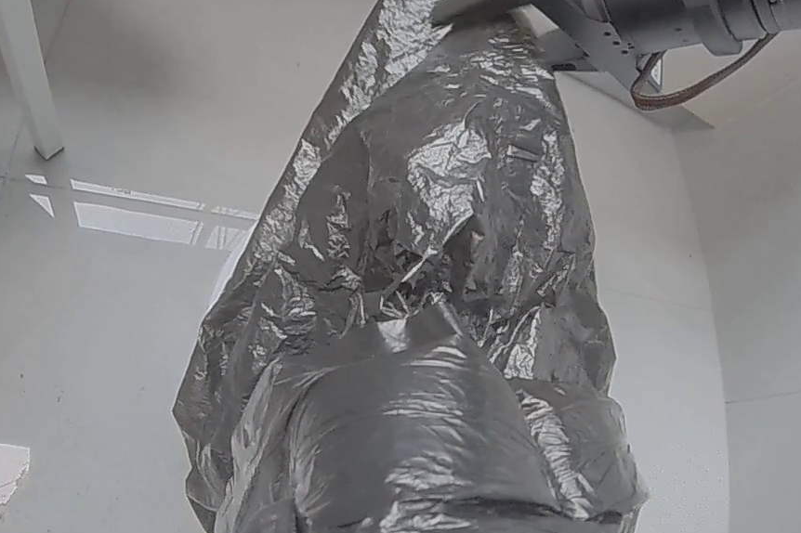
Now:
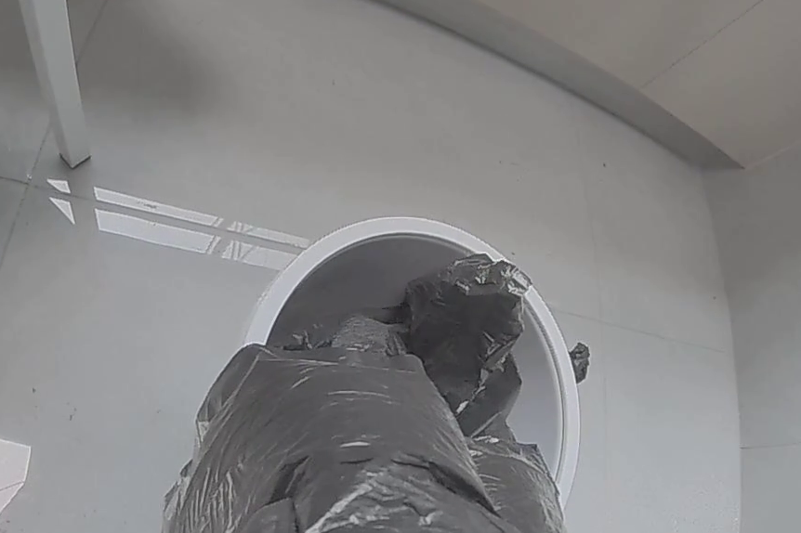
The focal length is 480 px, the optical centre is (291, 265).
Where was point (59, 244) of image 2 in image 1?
[40, 236]
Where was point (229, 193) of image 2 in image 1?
[201, 175]
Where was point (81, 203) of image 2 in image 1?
[58, 195]
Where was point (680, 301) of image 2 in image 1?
[655, 260]
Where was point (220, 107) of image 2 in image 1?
[188, 92]
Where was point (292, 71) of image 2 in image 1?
[257, 54]
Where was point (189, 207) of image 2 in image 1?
[162, 190]
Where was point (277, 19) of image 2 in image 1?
[240, 4]
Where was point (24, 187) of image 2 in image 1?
[2, 181]
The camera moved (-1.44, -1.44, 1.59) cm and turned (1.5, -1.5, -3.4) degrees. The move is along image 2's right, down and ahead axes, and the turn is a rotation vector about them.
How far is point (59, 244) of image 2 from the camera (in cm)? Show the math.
Same point in image 1: (40, 236)
Lens distortion: too large to triangulate
Depth by eye ≈ 45.8 cm
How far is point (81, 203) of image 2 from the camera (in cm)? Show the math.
Same point in image 1: (58, 195)
Lens distortion: too large to triangulate
Depth by eye ≈ 47.8 cm
